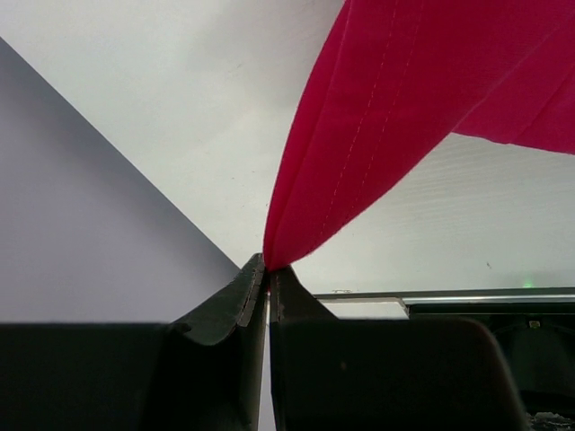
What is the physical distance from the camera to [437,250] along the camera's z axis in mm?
262

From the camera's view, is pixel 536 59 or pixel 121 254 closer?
pixel 536 59

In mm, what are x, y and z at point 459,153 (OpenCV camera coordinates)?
(97, -37, 192)

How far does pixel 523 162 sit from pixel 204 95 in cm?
18.3

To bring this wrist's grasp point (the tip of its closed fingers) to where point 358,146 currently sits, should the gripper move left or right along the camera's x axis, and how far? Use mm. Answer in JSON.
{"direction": "right", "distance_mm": 31}

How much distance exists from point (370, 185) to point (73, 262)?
0.241 meters

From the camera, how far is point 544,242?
0.226 metres

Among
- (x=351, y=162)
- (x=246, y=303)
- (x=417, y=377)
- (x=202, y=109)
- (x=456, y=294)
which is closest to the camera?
(x=417, y=377)

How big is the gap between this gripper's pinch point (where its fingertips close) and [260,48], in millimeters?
109

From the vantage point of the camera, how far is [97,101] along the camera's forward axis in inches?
9.39

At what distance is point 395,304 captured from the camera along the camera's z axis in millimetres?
331

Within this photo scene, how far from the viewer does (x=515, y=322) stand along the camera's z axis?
28.5 cm

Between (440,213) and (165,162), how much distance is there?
20.2 cm

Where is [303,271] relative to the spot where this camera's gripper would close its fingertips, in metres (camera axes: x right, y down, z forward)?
(0.024, 0.032, 0.190)

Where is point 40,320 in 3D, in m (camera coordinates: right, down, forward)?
(-0.169, 0.069, 0.242)

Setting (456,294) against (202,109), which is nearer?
(202,109)

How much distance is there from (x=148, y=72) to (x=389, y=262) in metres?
0.224

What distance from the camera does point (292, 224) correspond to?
12.4cm

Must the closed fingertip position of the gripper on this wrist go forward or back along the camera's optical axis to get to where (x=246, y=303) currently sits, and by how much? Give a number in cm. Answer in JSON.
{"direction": "back", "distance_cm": 5.8}

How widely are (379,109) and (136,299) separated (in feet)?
0.879

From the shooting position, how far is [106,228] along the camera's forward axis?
29.1cm

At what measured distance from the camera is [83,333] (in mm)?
33

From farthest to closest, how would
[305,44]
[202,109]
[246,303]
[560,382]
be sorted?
[560,382] > [202,109] > [305,44] > [246,303]

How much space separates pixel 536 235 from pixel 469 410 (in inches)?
9.56

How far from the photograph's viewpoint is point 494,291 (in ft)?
0.921

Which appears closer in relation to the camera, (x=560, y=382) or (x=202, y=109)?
(x=202, y=109)

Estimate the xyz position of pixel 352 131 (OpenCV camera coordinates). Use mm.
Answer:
(23, -30, 117)
